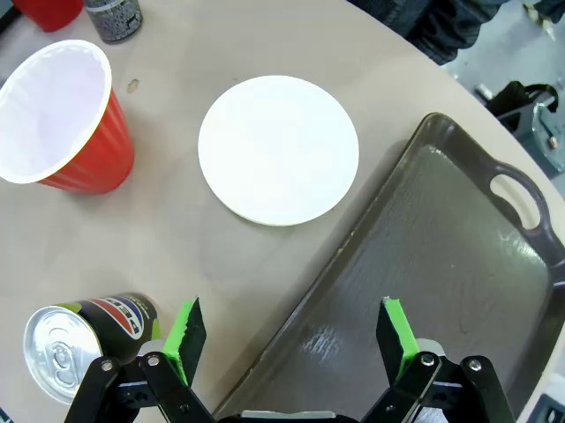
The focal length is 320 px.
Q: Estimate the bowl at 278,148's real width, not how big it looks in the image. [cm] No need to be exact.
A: Best guess: 11 centimeters.
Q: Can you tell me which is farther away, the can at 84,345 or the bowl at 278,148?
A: The bowl is farther.
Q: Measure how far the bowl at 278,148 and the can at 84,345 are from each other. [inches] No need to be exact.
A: Best guess: 7 inches.
